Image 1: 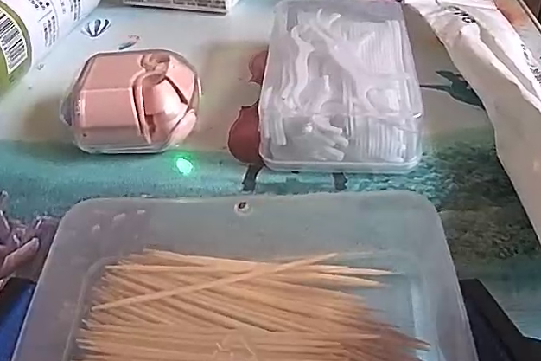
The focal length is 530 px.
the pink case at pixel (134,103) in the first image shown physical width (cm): 4.7
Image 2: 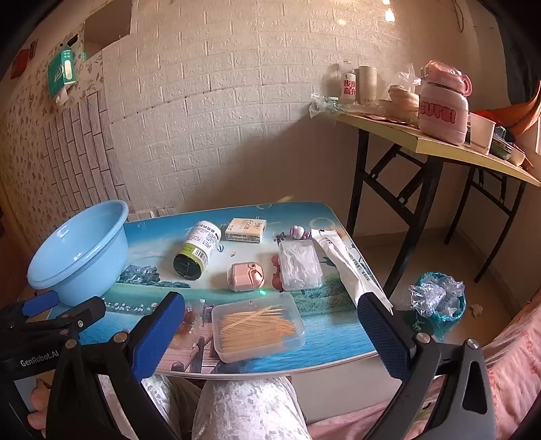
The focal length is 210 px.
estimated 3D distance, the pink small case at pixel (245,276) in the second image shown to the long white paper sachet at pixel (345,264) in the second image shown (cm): 13.3
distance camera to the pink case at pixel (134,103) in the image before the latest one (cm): 17.2
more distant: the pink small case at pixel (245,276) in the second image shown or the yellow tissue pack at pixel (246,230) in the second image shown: yellow tissue pack
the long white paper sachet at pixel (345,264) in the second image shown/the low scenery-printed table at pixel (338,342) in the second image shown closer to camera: low scenery-printed table
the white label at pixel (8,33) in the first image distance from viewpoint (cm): 20.3
